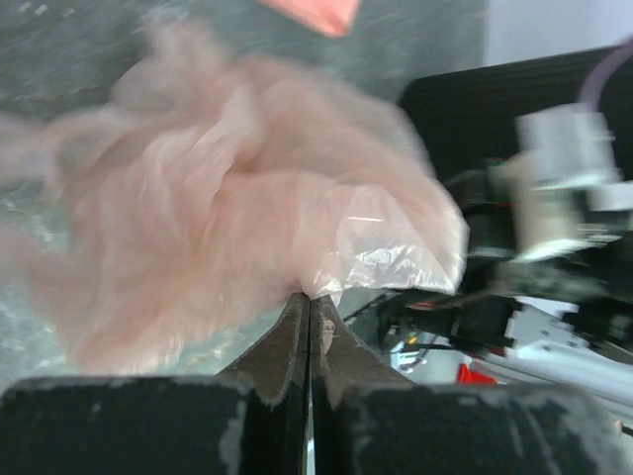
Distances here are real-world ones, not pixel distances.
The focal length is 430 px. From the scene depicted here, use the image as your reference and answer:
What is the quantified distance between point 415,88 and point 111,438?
555mm

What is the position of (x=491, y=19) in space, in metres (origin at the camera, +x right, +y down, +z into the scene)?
(0.306, -0.382, 0.745)

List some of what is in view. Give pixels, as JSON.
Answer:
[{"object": "film", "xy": [226, 198]}]

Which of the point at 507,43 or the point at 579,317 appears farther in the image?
the point at 507,43

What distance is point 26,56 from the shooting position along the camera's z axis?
0.225 meters

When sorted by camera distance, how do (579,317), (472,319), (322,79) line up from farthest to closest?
1. (472,319)
2. (322,79)
3. (579,317)

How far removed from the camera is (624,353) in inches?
11.58

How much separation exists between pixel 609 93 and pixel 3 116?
47.0 cm

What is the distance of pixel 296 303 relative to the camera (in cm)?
12.3

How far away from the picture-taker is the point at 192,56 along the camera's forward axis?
0.294 metres

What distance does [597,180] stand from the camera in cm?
18.3

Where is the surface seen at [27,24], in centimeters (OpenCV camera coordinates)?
(-15.3, -11.3, 22.3)

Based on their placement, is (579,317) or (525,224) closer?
(525,224)

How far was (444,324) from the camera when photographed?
0.586 m

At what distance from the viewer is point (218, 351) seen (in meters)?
0.360

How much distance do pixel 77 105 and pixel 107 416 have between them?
0.266 meters

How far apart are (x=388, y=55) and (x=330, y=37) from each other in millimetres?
113

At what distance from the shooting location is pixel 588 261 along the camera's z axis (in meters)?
0.251
